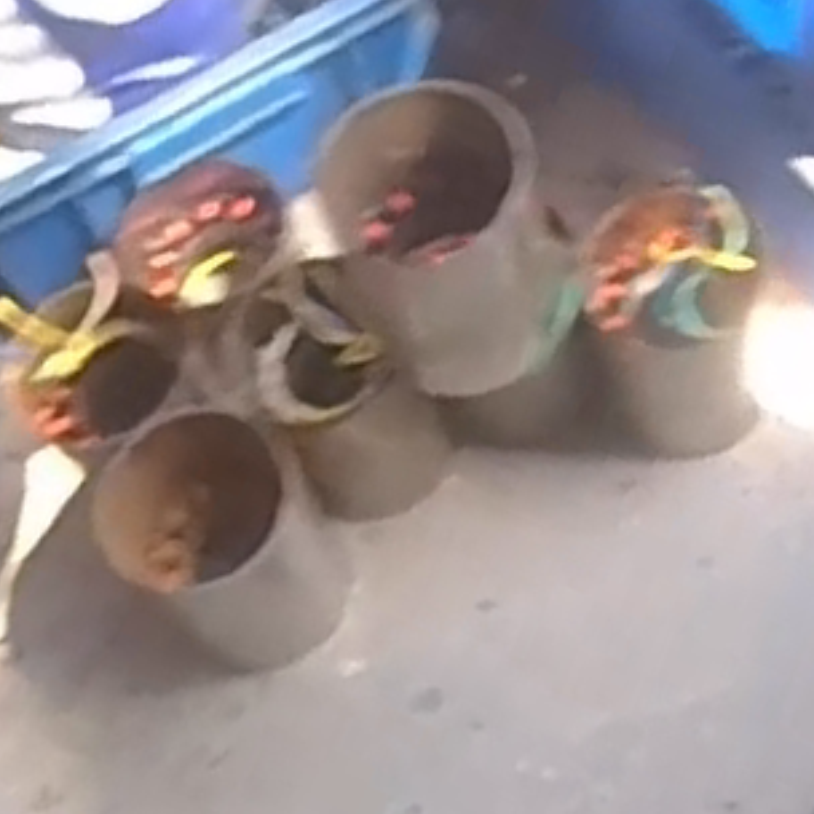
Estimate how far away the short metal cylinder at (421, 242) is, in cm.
81.7
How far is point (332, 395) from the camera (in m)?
0.876
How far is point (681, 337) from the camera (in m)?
0.861
